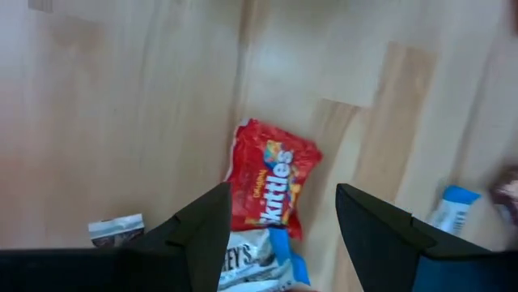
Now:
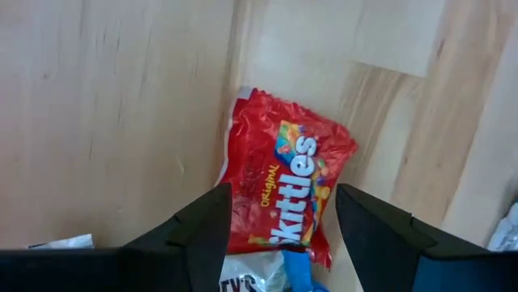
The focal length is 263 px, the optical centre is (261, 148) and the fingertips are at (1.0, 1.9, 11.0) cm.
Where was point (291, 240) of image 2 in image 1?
[274, 220]
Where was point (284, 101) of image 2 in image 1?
[270, 127]
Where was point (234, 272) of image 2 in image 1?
[235, 243]
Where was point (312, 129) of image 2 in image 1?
[289, 145]
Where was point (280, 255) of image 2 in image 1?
[267, 231]
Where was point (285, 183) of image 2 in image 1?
[270, 181]
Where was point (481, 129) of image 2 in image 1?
[416, 145]
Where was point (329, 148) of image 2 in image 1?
[300, 158]
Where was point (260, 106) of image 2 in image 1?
[253, 130]
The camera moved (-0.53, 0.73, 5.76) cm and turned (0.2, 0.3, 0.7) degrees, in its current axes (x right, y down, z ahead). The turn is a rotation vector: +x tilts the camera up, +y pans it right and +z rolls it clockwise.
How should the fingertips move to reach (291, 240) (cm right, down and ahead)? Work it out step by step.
Same point in image 1: (274, 220)
Lens distortion: small
Corrected for the turn = (274, 220) rotated by (-0.2, -0.3, -0.7) degrees = (274, 221)
Disparity in y = 221 - 240 = -19 px
Pixels from centre = 221 - 148 = 73 px
Depth = (focal length * move down - pixels from centre * move ahead) / disparity = (263 * 0.73 - 73 * 5.76) / (-19) = (191.99 - 420.48) / (-19) = -228.49 / (-19) = 12.0 cm
Right of the camera = (x - centre x) * depth / focal length = (291 - 261) * 12.0 / 263 = 1.4 cm
Down from the camera = (y - centre y) * depth / focal length = (240 - 148) * 12.0 / 263 = 4.2 cm
Offset = (right, down, depth) - fingertips = (1.4, 4.2, 12.0) - (1.0, 1.9, 11.0) = (0.4, 2.3, 1.0) cm
Between the fingers? no
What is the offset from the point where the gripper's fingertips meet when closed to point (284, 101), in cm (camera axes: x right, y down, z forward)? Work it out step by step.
Same point in image 1: (270, 127)
Lens distortion: small
Corrected for the turn = (270, 127) rotated by (-0.2, -0.3, -0.7) degrees = (268, 128)
Disparity in y = 128 - 101 = 27 px
Pixels from centre = 128 - 148 = -20 px
Depth = (focal length * move down - pixels from centre * move ahead) / disparity = (263 * 0.73 - (-20) * 5.76) / 27 = (191.99 - (-115.2)) / 27 = 307.19 / 27 = 11.4 cm
Right of the camera = (x - centre x) * depth / focal length = (284 - 261) * 11.4 / 263 = 1.0 cm
Down from the camera = (y - centre y) * depth / focal length = (101 - 148) * 11.4 / 263 = -2.0 cm
Offset = (right, down, depth) - fingertips = (1.0, -2.0, 11.4) - (1.0, 1.9, 11.0) = (0.0, -3.9, 0.4) cm
Between the fingers? no
